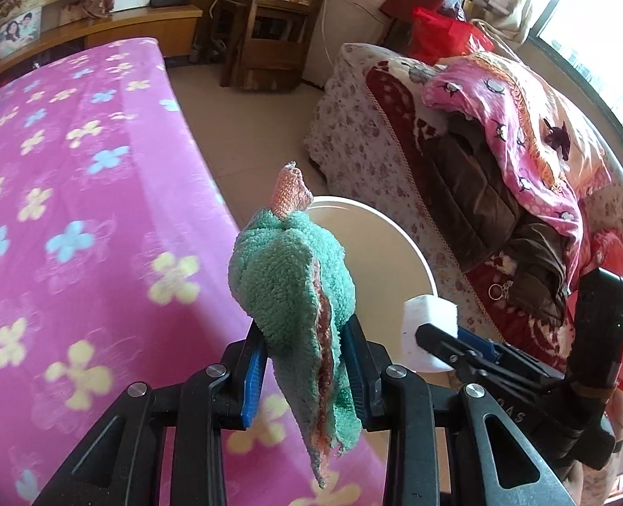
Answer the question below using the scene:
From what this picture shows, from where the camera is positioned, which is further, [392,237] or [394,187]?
[394,187]

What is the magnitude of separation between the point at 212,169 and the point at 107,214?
71.0 cm

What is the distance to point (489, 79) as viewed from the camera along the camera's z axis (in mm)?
384

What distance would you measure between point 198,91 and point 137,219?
1209mm

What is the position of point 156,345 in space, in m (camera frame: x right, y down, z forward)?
(-0.093, 0.055, 0.134)

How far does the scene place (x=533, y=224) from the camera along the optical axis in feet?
1.368

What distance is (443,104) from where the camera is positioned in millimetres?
429

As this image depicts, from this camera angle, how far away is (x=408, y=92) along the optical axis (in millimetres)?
510

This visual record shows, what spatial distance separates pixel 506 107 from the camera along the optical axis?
372 millimetres

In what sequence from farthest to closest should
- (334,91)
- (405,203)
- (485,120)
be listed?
(334,91), (405,203), (485,120)

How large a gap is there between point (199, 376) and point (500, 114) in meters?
0.590

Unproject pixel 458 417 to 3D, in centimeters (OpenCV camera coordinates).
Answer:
(4.5, 5.0, 6.1)

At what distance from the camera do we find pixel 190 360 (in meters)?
0.138

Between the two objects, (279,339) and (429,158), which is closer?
(279,339)

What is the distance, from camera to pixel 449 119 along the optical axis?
0.446 metres

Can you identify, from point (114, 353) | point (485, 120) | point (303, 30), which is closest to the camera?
point (114, 353)

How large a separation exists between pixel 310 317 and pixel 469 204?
497 mm

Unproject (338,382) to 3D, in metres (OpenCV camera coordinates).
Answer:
(0.011, 0.051, 0.097)

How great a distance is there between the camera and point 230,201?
0.765 metres

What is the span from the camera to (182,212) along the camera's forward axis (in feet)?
0.613

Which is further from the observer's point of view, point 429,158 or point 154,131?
point 429,158

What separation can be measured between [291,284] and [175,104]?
0.984 feet

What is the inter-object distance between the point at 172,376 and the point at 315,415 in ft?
0.309
